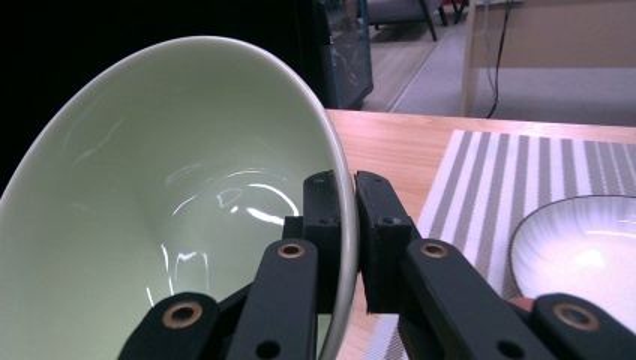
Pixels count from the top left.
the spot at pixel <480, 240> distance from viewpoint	30.5 centimetres
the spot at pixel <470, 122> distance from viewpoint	48.2 centimetres
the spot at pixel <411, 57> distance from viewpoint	275.5 centimetres
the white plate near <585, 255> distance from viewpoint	26.6 centimetres
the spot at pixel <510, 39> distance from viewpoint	131.2 centimetres
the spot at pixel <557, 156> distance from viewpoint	38.2 centimetres
